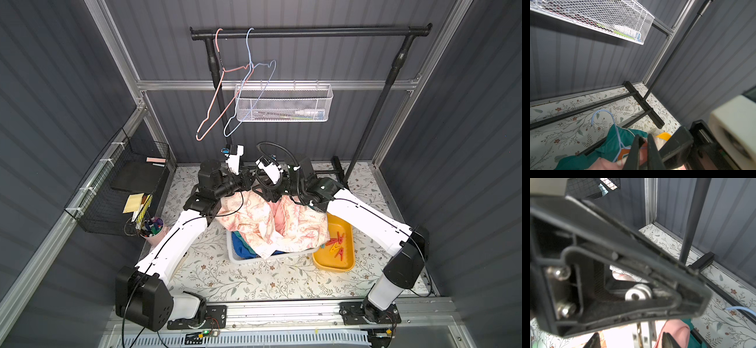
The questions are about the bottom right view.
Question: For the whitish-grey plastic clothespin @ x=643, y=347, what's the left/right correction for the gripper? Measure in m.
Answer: right 0.006 meters

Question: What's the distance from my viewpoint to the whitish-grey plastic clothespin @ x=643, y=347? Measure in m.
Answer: 0.077 meters

